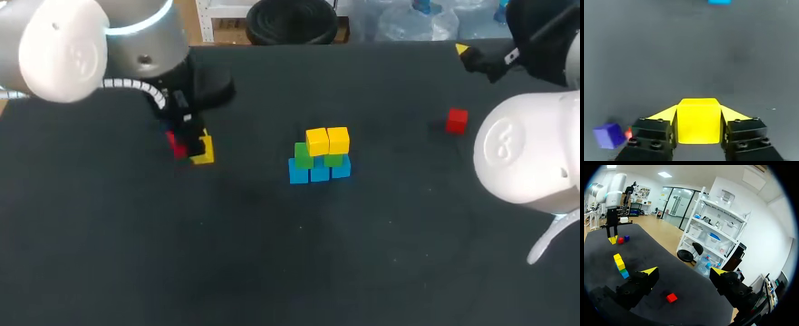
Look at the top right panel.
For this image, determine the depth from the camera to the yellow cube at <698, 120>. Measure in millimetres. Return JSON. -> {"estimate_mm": 105}
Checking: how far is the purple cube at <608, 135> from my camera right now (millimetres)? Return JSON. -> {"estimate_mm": 153}
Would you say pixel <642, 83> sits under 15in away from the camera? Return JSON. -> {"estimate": true}
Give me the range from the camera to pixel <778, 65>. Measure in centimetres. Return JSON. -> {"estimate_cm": 15.9}
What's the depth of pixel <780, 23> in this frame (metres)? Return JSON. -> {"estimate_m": 0.156}
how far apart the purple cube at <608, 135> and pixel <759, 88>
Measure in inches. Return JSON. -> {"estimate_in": 8.2}
